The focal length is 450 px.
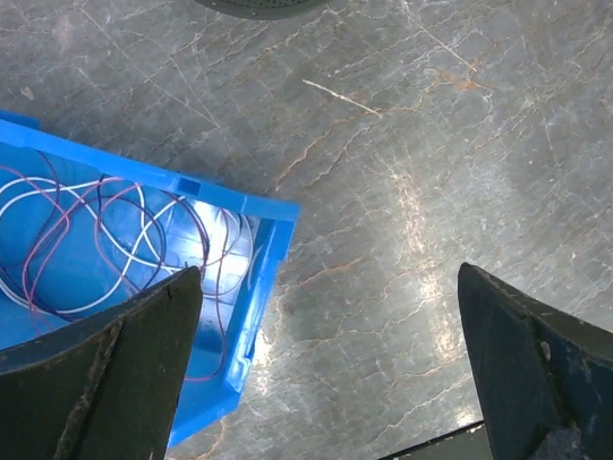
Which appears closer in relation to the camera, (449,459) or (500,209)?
(500,209)

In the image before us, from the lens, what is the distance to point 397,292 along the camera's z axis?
37.7 cm

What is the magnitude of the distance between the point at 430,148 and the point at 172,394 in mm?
296

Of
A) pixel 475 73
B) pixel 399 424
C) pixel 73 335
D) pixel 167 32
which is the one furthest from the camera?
pixel 399 424

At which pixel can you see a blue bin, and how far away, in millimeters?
(262, 252), 313 millimeters

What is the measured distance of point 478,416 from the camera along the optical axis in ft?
1.318

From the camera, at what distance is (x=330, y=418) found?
0.388m

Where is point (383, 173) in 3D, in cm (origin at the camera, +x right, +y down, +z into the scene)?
(6.4, -4.6, 36.1)

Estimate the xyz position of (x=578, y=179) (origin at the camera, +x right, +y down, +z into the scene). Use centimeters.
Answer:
(24.3, -4.5, 37.8)

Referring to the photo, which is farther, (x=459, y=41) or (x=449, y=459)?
(x=449, y=459)

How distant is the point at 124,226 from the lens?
34.4 cm

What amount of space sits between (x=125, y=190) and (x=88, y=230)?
4.1 cm

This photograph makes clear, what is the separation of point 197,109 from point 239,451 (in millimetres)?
285

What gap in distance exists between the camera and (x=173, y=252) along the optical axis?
0.351 metres

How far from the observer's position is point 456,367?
15.47 inches

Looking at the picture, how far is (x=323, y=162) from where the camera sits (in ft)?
1.167

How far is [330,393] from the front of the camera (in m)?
0.385

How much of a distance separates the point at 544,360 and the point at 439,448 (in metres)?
0.364

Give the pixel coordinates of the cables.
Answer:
[91, 233]
